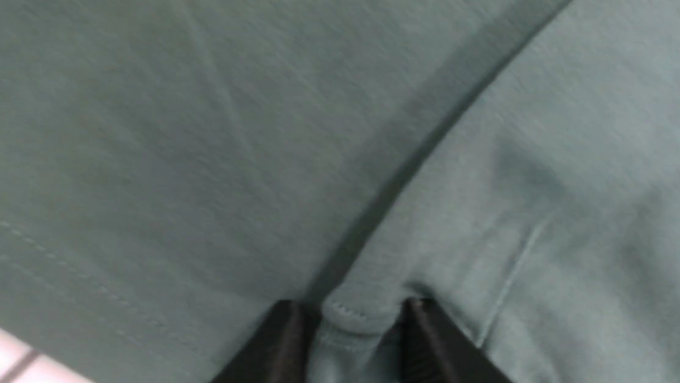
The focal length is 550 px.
What is the depth value of the spot at (307,28)? I need it in cm.
8.8

The spot at (331,294) is less than 7.1cm from camera, true?
no

What is the depth value of the spot at (237,144)? I need it in cm.
9.6

